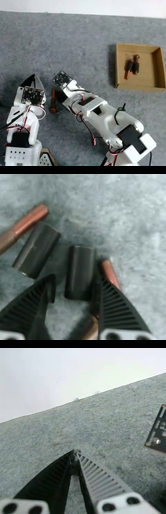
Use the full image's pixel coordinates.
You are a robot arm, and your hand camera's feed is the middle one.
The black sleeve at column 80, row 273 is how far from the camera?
110 millimeters
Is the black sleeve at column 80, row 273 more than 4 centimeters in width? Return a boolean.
False
